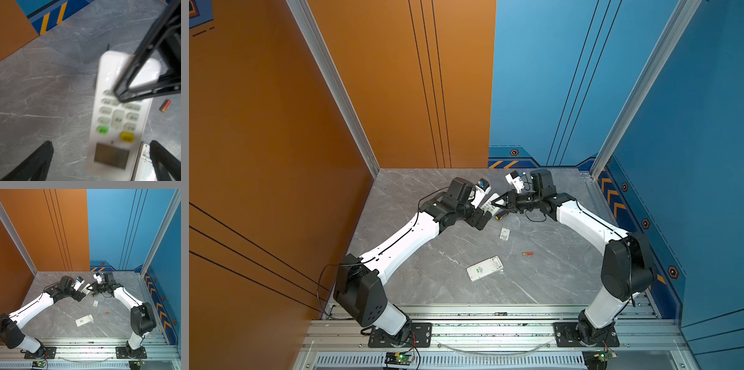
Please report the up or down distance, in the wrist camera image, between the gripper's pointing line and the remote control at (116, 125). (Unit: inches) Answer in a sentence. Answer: The remote control at (116, 125) is 0.4 inches up.
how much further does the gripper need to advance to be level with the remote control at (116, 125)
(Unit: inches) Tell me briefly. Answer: 0.6 inches along the approach axis.
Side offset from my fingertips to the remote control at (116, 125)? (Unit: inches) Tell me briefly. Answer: For the remote control at (116, 125): 0.7 inches right.
